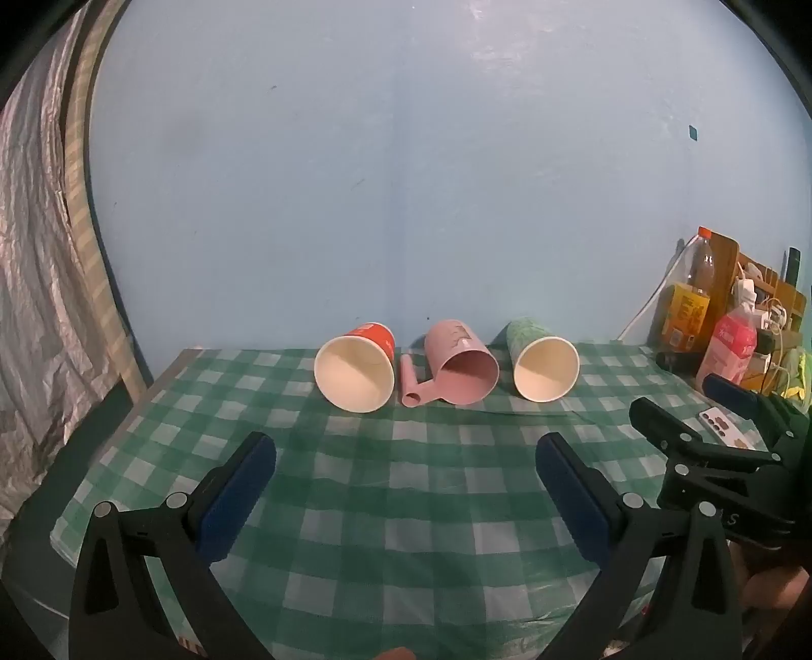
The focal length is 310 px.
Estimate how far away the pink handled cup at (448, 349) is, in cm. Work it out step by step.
Real size ≈ 10.6 cm
Edge pixels: (447, 320), (450, 403)
Apparent size = √((450 - 447)² + (403 - 320)²) = 83 px
Distance from the camera = focal length × real size / apparent size = 310 × 10.6 / 83 = 39.6 cm
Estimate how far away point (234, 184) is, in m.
0.345
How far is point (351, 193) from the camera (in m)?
0.369
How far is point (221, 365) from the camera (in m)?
0.403
